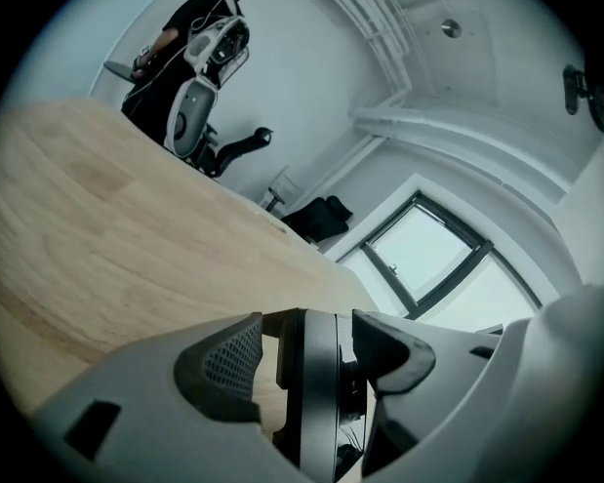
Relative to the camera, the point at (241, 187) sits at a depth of 184.6 cm.
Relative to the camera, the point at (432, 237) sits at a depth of 116.9 cm.
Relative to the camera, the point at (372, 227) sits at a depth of 152.8 cm.
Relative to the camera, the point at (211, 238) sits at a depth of 21.7 cm.
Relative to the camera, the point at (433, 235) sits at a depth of 116.7 cm.
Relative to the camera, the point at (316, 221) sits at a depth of 148.0 cm.
